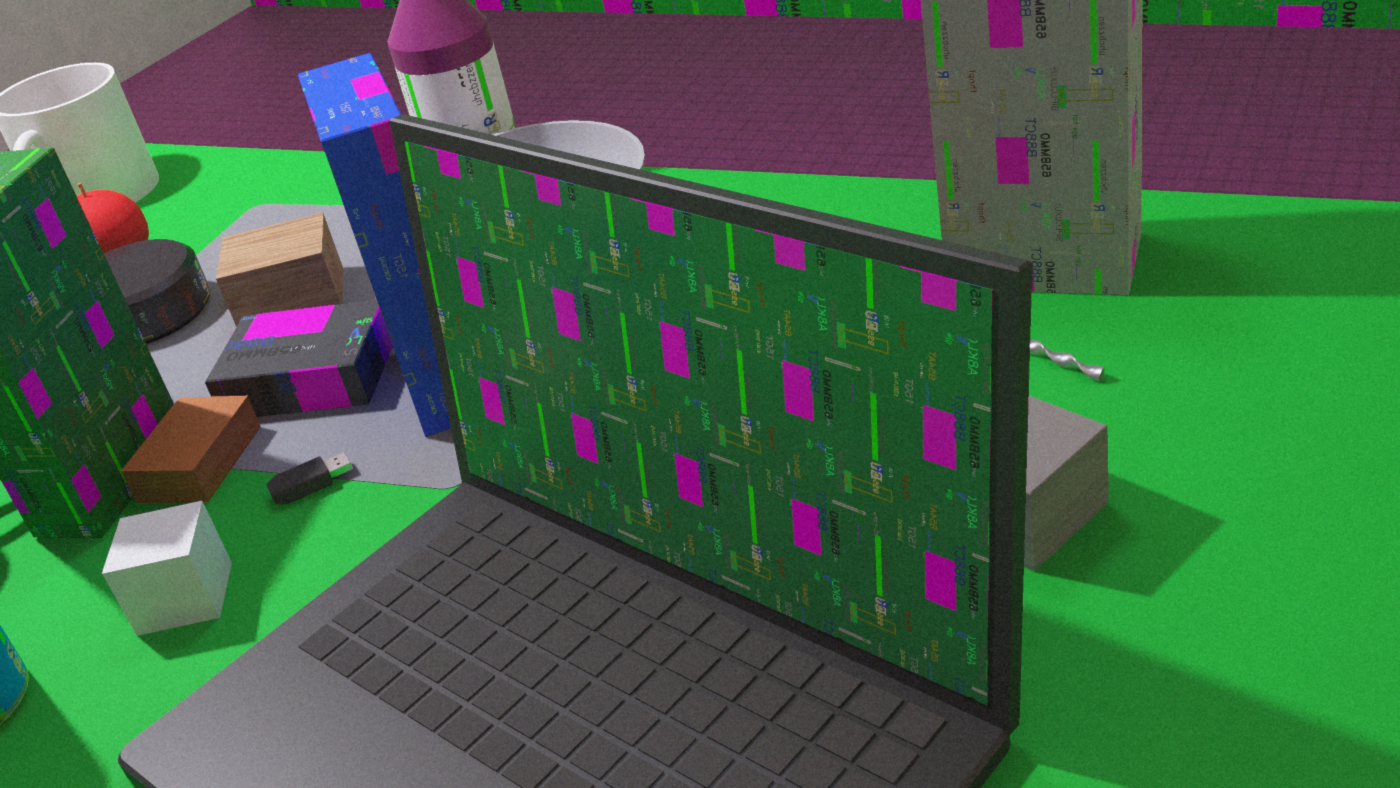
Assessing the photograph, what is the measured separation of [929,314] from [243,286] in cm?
54.5

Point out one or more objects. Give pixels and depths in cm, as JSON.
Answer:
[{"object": "plug", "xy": [307, 478], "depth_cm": 74.4}, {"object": "cube", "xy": [168, 568], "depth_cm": 66.2}]

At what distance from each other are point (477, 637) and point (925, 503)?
218 millimetres

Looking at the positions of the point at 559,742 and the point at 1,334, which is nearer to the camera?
the point at 559,742

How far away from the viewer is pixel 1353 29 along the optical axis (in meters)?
2.819

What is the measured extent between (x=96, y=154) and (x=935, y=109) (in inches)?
25.72

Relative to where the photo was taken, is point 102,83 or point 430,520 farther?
point 102,83

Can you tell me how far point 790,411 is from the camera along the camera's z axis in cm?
53.5

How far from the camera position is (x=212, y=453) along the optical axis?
2.508 ft

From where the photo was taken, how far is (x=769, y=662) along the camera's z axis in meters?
0.581

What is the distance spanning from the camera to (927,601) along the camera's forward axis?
530mm

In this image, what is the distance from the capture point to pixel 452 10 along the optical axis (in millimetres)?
930

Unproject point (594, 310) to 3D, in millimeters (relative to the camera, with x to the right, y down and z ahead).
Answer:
(-43, -34, 587)

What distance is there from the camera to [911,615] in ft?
1.769

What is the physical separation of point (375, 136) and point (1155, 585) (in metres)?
0.404

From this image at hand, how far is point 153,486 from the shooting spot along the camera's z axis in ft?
2.494

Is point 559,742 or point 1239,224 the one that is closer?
point 559,742

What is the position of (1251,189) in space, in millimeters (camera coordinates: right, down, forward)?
(915, -339, 2400)
